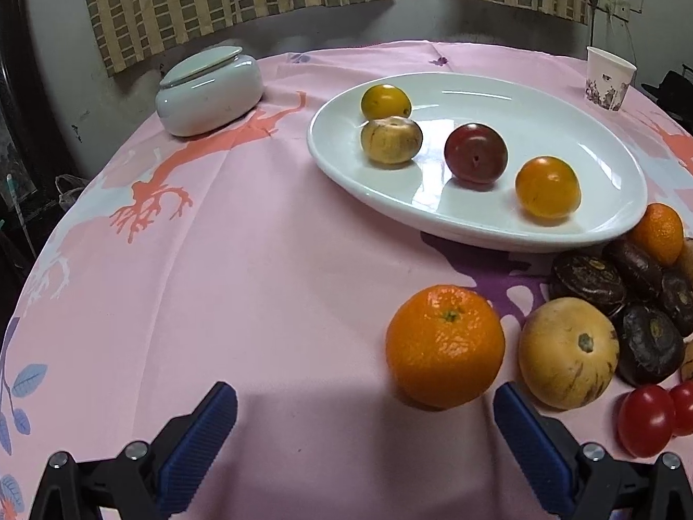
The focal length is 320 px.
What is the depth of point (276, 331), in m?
0.15
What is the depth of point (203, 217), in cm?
20.5
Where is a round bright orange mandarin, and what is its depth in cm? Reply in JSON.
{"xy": [446, 341], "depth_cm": 10.4}
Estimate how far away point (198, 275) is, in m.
0.17
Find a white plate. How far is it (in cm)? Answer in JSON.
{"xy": [417, 193], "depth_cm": 19.2}
